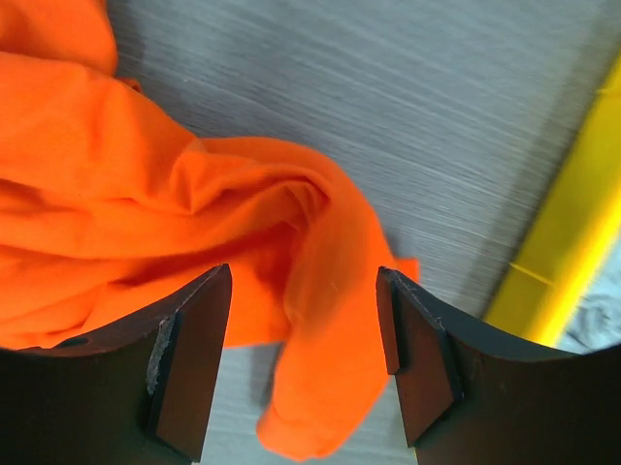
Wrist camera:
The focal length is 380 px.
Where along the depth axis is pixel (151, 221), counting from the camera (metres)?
About 0.186 metres.

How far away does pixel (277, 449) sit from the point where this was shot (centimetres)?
About 23.7 centimetres.

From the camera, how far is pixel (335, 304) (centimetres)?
About 20.0 centimetres.

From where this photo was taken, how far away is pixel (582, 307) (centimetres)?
About 26.4 centimetres.

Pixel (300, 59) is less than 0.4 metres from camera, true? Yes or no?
Yes.

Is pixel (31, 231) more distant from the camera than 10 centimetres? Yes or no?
Yes.

